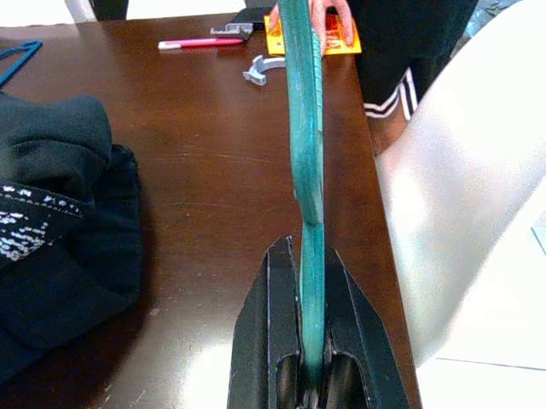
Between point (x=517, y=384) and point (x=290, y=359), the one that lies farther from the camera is point (x=517, y=384).
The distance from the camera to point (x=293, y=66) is three inches.
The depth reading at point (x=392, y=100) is twenty-five inches.
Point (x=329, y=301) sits three inches from the camera.
